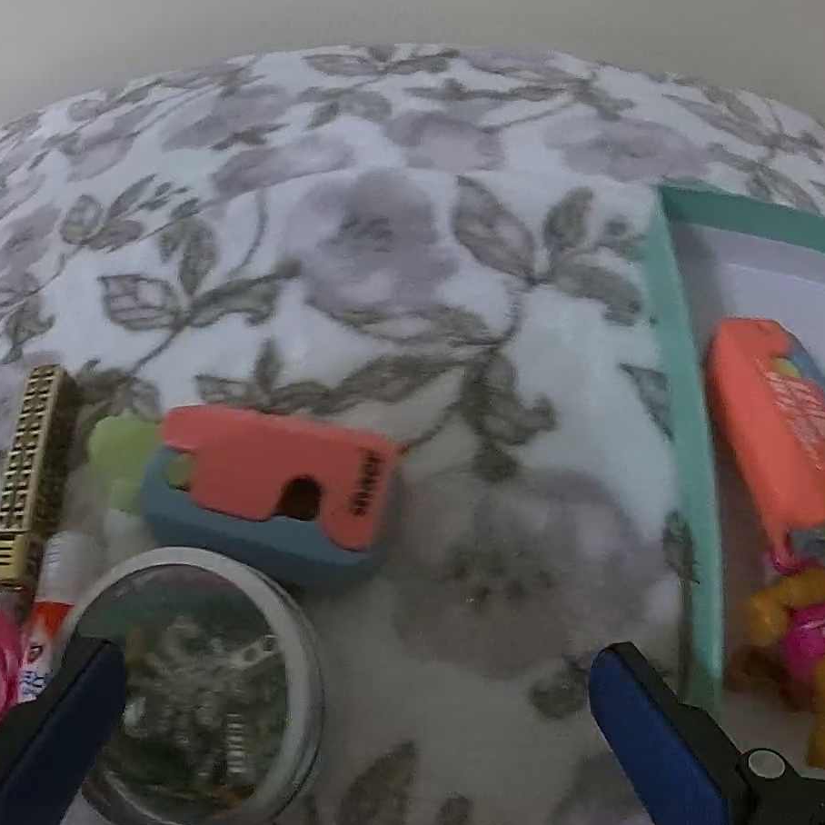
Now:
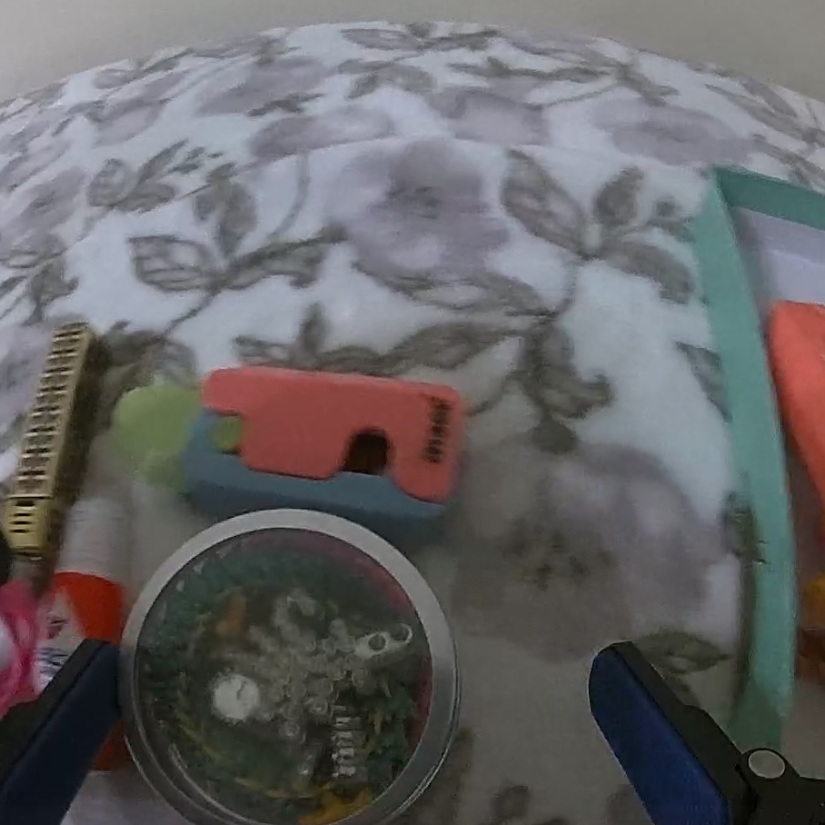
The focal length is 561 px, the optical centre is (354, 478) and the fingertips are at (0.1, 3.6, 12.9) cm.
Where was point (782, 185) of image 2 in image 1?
[733, 198]
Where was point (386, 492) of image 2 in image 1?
[315, 539]
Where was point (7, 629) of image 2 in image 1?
out of view
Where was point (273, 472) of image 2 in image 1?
[217, 512]
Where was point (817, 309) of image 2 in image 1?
[763, 324]
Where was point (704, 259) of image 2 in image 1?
[653, 278]
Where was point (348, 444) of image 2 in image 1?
[284, 490]
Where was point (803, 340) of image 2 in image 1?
[745, 358]
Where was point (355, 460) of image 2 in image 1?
[291, 504]
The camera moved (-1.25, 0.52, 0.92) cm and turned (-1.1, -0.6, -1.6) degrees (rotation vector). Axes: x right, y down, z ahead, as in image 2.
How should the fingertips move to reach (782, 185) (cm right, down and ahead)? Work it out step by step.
Same point in image 1: (733, 198)
Lens distortion: too large to triangulate
Depth: about 12.9 cm
Right of the camera: about 14.6 cm
Down from the camera: about -10.0 cm
From the fingertips = (right, down, depth) - fingertips = (14.6, -10.0, 12.9) - (0.1, 3.6, 12.9) = (14.5, -13.6, 0.0) cm
Would the fingertips close on that exact spot? no
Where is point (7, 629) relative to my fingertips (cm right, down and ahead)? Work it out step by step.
Same point in image 1: out of view, so can't triangulate
Depth: about 12.6 cm
Right of the camera: about -9.3 cm
Down from the camera: about 4.0 cm
From the fingertips = (right, down, depth) - fingertips = (-9.3, 4.0, 12.6) - (0.1, 3.6, 12.9) = (-9.4, 0.4, -0.3) cm
Would the fingertips close on that exact spot? no
